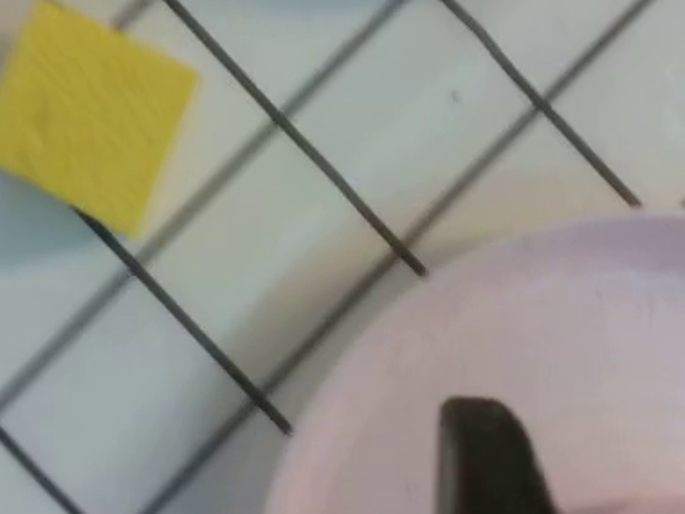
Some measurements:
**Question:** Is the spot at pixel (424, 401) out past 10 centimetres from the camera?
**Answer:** Yes.

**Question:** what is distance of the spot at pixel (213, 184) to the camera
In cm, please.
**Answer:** ~29.3 centimetres.

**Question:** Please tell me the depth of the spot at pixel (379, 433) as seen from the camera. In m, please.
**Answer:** ~0.296 metres.

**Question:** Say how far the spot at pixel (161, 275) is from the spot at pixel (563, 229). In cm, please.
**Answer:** ~10.8 centimetres.

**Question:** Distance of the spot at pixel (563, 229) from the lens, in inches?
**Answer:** ~11.7 inches.

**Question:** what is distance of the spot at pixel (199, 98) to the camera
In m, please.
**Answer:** ~0.296 metres.

